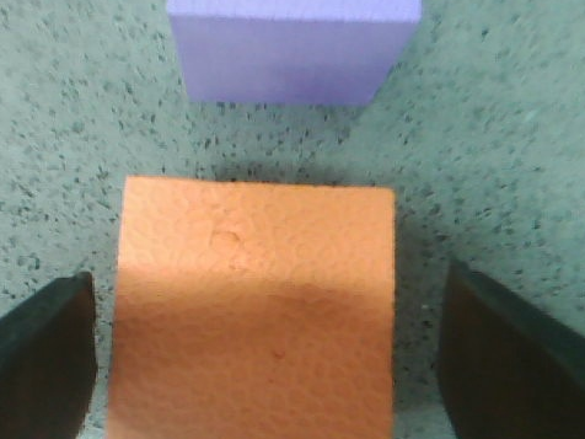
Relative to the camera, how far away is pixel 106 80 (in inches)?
7.68

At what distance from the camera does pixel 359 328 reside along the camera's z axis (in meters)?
0.130

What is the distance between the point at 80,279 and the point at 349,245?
0.057 meters

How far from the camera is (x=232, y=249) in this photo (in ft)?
0.428

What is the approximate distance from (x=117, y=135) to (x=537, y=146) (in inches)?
5.45

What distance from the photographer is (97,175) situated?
7.50 inches

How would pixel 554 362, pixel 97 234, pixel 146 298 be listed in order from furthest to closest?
pixel 97 234, pixel 146 298, pixel 554 362

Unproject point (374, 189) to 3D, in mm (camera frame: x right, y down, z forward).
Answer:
(18, -7, 136)

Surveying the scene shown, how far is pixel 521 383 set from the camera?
0.293ft

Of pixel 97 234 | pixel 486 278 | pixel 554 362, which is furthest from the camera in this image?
pixel 97 234

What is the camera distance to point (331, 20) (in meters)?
0.141

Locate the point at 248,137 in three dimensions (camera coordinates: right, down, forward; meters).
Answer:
(-0.014, -0.027, 0.196)

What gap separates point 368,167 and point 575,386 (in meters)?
0.126

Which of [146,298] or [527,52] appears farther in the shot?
[527,52]

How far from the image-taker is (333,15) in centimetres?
14.1

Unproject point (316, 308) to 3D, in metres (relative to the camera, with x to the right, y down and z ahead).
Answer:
(0.005, 0.019, 0.130)

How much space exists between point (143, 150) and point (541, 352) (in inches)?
5.56

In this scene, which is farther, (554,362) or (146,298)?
(146,298)

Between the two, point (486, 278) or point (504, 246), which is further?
point (504, 246)

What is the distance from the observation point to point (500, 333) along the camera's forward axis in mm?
95

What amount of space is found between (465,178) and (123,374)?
126 mm

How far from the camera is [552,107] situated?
206 millimetres

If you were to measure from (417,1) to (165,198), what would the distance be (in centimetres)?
7.6
